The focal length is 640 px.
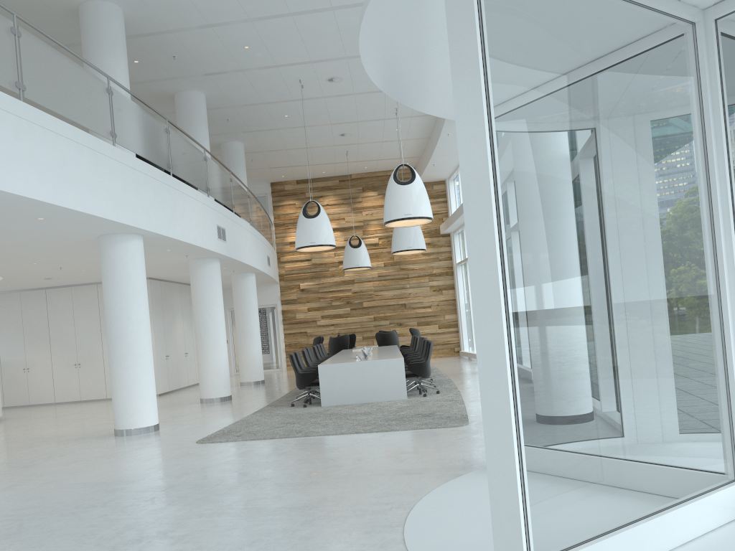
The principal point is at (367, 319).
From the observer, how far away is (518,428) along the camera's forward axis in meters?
2.66

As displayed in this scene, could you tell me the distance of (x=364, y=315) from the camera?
73.4 ft

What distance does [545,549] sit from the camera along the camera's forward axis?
8.53ft

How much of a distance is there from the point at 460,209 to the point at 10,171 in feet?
44.3

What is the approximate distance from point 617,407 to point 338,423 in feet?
22.5

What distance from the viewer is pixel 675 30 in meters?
2.19

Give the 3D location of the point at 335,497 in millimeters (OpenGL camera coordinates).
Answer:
(-257, -1435, -5129)

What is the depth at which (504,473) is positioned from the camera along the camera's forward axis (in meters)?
2.71

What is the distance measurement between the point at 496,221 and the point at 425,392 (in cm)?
870

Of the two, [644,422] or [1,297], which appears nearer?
[644,422]

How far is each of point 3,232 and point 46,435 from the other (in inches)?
140

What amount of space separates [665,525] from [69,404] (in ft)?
55.1

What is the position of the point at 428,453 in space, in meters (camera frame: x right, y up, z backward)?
(0.62, -1.37, -6.52)

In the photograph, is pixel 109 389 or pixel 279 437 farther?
pixel 109 389

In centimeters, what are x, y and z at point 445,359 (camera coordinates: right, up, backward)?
(256, -132, -2090)

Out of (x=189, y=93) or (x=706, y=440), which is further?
(x=189, y=93)

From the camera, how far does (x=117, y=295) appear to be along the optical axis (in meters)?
9.71

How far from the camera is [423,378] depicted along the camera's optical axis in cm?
1140

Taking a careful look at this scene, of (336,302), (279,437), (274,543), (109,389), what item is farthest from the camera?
(336,302)

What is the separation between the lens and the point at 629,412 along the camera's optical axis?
2.33 m

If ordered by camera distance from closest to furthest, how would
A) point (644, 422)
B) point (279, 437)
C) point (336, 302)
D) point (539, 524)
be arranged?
point (644, 422), point (539, 524), point (279, 437), point (336, 302)

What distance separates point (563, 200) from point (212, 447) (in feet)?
21.4

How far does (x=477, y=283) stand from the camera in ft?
9.07
